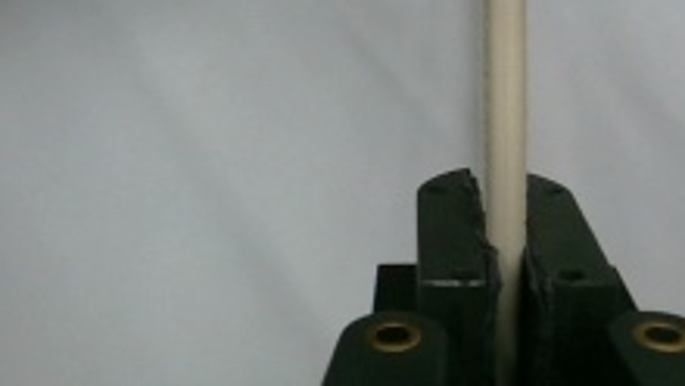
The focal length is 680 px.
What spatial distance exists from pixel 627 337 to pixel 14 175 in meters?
0.207

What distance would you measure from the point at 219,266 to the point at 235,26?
0.324ft

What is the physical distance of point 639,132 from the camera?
22.2cm

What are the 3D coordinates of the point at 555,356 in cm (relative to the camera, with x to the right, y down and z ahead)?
(2.5, 1.9, 7.5)

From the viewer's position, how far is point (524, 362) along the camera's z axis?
0.083 m

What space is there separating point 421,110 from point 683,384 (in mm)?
178

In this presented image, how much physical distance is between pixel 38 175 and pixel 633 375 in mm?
206

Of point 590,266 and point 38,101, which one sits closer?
point 590,266

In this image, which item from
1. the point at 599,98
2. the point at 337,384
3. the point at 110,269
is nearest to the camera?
the point at 337,384

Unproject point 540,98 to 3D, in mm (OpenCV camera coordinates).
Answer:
(70, -34, 232)

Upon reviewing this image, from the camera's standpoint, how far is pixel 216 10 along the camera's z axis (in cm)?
26.3

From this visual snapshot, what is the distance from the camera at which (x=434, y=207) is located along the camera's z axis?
0.320 ft

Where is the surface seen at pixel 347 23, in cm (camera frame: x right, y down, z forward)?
(0.3, -6.4, 25.6)

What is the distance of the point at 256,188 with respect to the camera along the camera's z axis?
0.718ft

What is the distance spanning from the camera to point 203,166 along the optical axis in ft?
0.736

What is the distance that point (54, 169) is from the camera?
228 mm

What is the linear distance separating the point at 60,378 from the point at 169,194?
0.060 m

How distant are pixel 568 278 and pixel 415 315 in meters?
0.019

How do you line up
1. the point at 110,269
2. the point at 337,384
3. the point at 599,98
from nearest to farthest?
the point at 337,384
the point at 110,269
the point at 599,98

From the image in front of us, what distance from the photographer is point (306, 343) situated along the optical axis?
19.0 cm

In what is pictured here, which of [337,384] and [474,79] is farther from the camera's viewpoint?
[474,79]

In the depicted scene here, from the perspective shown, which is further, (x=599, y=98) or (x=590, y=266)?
(x=599, y=98)

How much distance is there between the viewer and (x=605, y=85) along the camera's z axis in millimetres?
234
